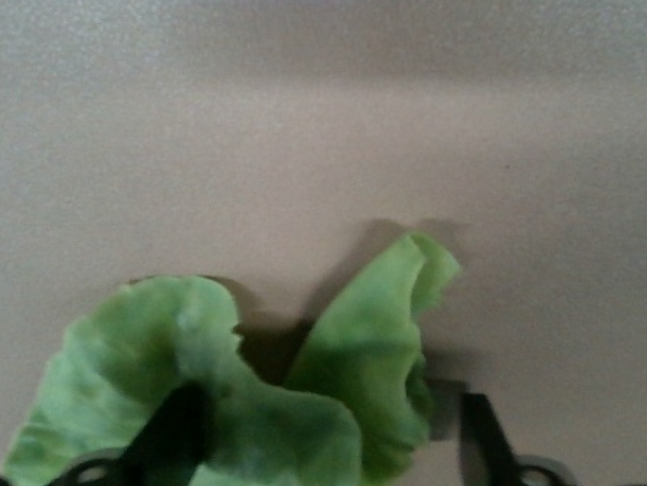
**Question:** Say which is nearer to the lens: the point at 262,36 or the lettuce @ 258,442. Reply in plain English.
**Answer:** The nearer to the camera, of the point at 262,36 and the lettuce @ 258,442, is the point at 262,36.

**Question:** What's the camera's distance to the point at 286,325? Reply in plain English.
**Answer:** Judging by eye, the point at 286,325 is 14.5 cm from the camera.

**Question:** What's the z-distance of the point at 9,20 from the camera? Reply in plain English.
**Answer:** In this image, the depth of the point at 9,20 is roughly 11.6 cm.

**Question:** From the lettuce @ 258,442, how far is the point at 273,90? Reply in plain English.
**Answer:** Going straight from the lettuce @ 258,442 to the point at 273,90 covers 8.2 cm.

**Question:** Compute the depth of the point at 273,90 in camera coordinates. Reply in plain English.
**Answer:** The scene depth at the point at 273,90 is 11.9 cm.

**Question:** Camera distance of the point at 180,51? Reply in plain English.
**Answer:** The scene depth at the point at 180,51 is 11.6 cm.

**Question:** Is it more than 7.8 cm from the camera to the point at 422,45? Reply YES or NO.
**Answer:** YES

